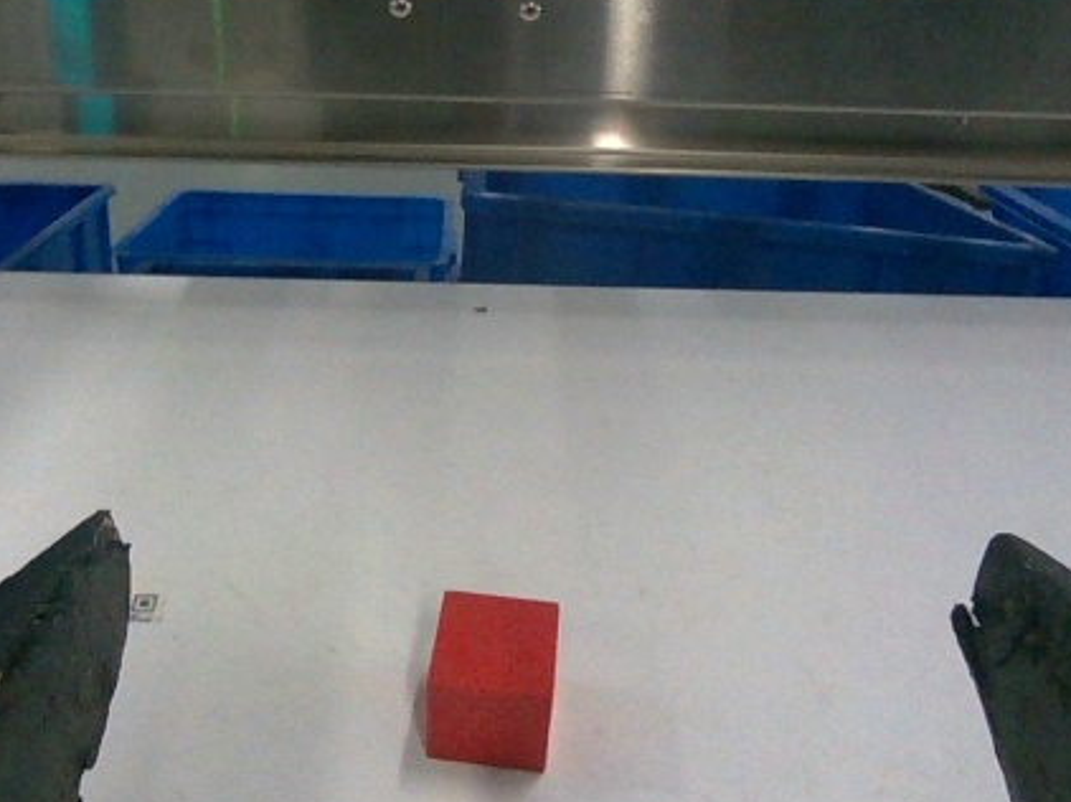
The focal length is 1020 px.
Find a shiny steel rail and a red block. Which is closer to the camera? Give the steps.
Shiny steel rail: at (833, 54), depth ≈ 45.5 cm
Red block: at (491, 686), depth ≈ 28.1 cm
Comparison: 28.1 < 45.5
Closer: red block
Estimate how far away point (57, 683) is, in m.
0.083
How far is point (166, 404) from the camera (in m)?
0.453
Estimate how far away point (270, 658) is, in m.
0.334
